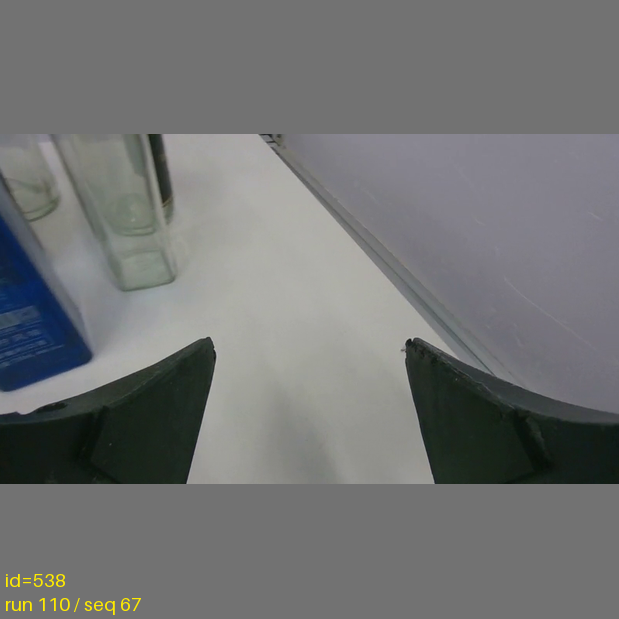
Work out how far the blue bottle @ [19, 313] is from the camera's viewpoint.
around 0.196 metres
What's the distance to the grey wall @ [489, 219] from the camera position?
around 0.339 metres
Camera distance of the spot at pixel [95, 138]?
around 0.223 metres
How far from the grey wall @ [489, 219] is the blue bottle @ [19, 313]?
around 0.393 metres
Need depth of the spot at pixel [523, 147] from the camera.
around 0.289 metres
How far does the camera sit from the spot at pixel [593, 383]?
around 0.307 metres
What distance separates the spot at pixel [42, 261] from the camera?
around 0.212 metres
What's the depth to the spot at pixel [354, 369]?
around 0.291 metres
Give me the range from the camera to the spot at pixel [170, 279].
around 0.319 metres
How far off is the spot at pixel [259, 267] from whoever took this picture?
around 0.355 metres
